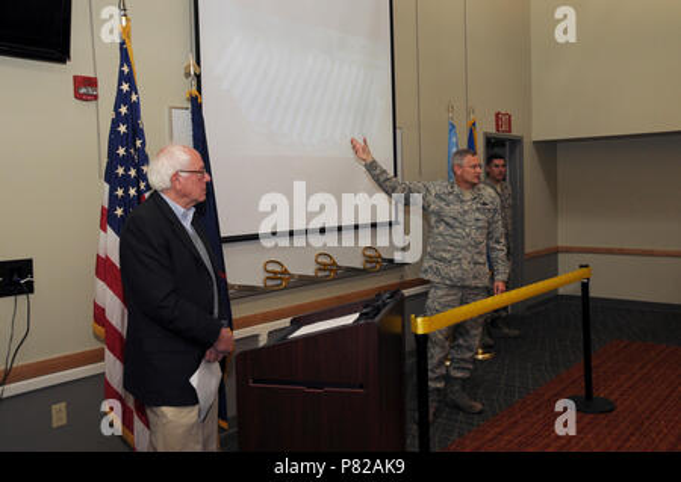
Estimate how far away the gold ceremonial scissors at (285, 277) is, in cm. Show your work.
Edges: (262, 279), (319, 279)
Physical size across the view ≈ 33.8 cm
Size in pixels = 319 − 262 = 57 px
Focal length ≈ 580 px
Depth = focal length × physical size / size in pixels = 580 × 33.8 / 57 = 343.9 cm
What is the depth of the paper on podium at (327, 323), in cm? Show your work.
Edges: (291, 333), (358, 317)
Physical size across the view ≈ 23.8 cm
Size in pixels = √((358 − 291)² + (333 − 317)²) = 69 px
Depth = focal length × physical size / size in pixels = 580 × 23.8 / 69 = 200.1 cm
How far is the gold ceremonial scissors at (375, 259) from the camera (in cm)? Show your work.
Edges: (362, 260), (393, 260)
Physical size across the view ≈ 21.9 cm
Size in pixels = 393 − 362 = 31 px
Depth = focal length × physical size / size in pixels = 580 × 21.9 / 31 = 409.7 cm
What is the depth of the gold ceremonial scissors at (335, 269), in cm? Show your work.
Edges: (315, 267), (363, 270)
Physical size across the view ≈ 31.8 cm
Size in pixels = √((363 − 315)² + (270 − 267)²) = 48 px
Depth = focal length × physical size / size in pixels = 580 × 31.8 / 48 = 384.2 cm
